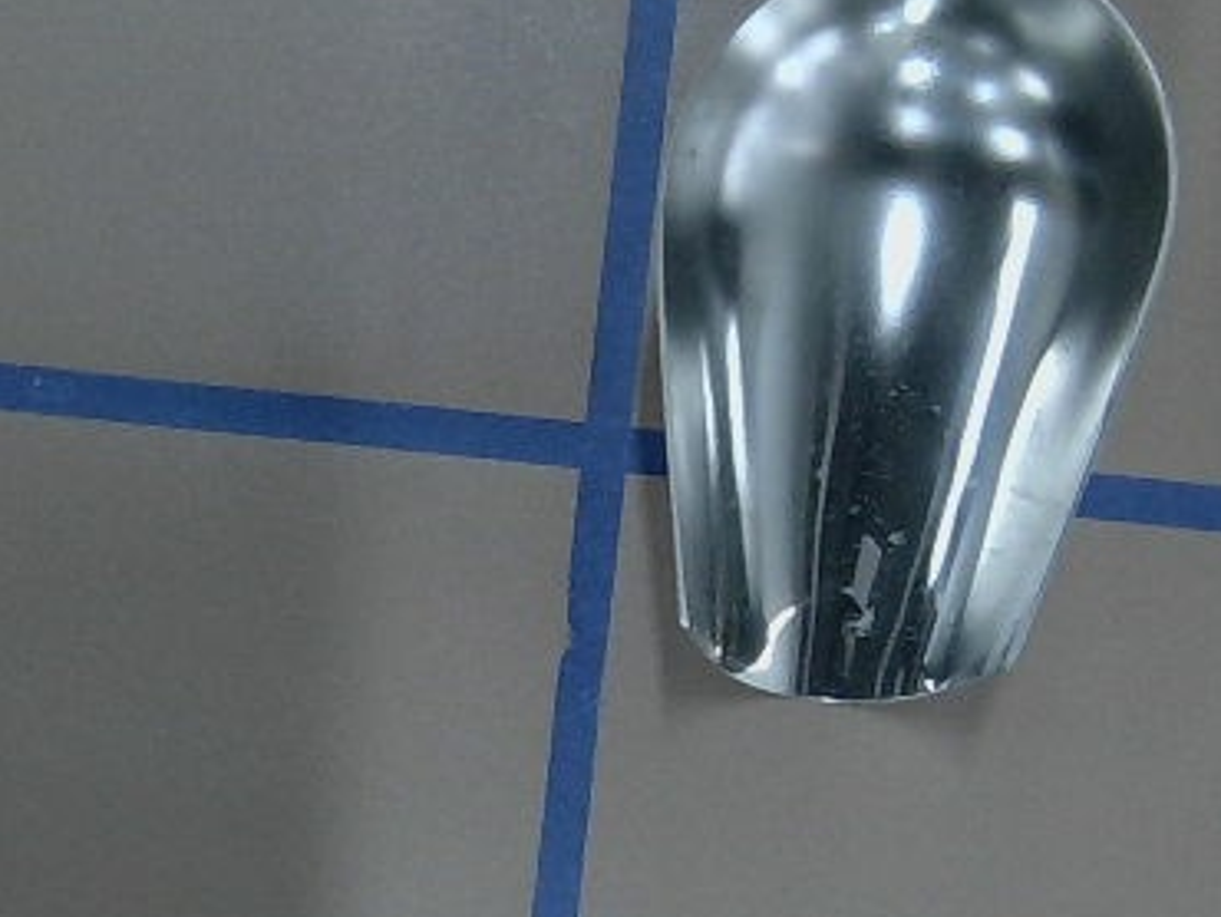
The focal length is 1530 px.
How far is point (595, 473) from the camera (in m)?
0.33
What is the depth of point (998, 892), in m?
0.34
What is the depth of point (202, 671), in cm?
33.2
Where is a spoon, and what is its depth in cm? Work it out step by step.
Position in the image: (919, 166)
Edge pixels: (661, 291), (1150, 291)
Apparent span = 1150 - 661 = 489 px
Real span ≈ 9.9 cm
Distance = focal length * real span / apparent span = 1530 * 9.9 / 489 = 31.0 cm
